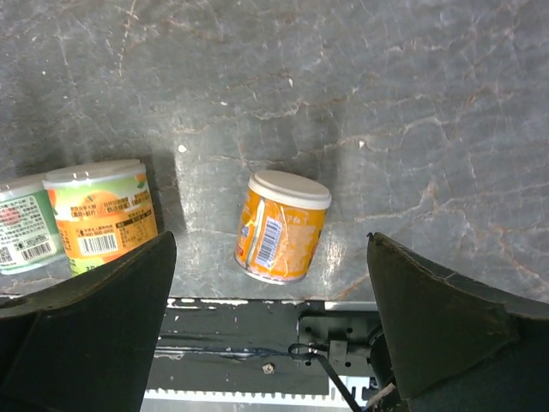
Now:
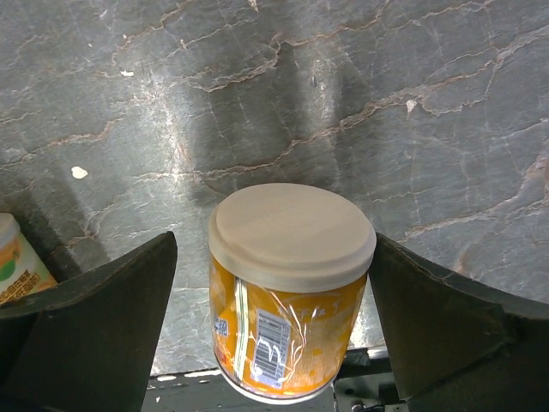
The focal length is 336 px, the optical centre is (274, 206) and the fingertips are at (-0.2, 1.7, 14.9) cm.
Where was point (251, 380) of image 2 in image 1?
[255, 263]
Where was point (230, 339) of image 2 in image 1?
[248, 238]
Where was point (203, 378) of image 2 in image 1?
[212, 304]
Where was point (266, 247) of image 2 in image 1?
[278, 185]
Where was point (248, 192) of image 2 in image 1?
[271, 171]
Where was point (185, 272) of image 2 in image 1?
[222, 221]
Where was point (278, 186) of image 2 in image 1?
[287, 173]
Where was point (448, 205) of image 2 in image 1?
[379, 205]
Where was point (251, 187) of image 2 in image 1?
[273, 170]
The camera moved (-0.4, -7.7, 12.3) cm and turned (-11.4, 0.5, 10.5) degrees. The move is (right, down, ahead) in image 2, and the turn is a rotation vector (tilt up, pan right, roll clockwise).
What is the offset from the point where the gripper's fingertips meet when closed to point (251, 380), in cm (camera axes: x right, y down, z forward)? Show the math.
In image 1: (255, 263)
Lens distortion: small
Without the rotation = (255, 263) rotated by (11.4, -0.5, -10.5) degrees = (257, 199)
Parallax in y = 199 - 380 = -181 px
Pixels from centre = 199 - 206 = -7 px
Depth = (focal length × move down - pixels from centre × move ahead) / parallax = (336 × (-7.7) - (-7) × 12.3) / (-181) = (-2587.2 - (-86.1)) / (-181) = -2501.1 / (-181) = 13.8 cm
Right of the camera = (x - centre x) × depth / focal length = (251 - 274) × 13.8 / 336 = -0.9 cm
Down from the camera = (y - centre y) × depth / focal length = (380 - 206) × 13.8 / 336 = 7.1 cm
From the fingertips = (right, down, depth) - fingertips = (-0.9, 7.1, 13.8) - (-0.2, 1.7, 14.9) = (-0.7, 5.4, -1.1) cm
Would closing now pinch that exact spot? no
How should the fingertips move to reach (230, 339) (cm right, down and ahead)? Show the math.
In image 1: (248, 238)
Lens distortion: small
Without the rotation = (248, 238) rotated by (11.4, -0.5, -10.5) degrees = (245, 176)
Parallax in y = 176 - 339 = -163 px
Pixels from centre = 176 - 206 = -30 px
Depth = (focal length × move down - pixels from centre × move ahead) / parallax = (336 × (-7.7) - (-30) × 12.3) / (-163) = (-2587.2 - (-369)) / (-163) = -2218.2 / (-163) = 13.6 cm
Right of the camera = (x - centre x) × depth / focal length = (230 - 274) × 13.6 / 336 = -1.8 cm
Down from the camera = (y - centre y) × depth / focal length = (339 - 206) × 13.6 / 336 = 5.4 cm
From the fingertips = (right, down, depth) - fingertips = (-1.8, 5.4, 13.6) - (-0.2, 1.7, 14.9) = (-1.6, 3.7, -1.3) cm
Would closing now pinch that exact spot? maybe
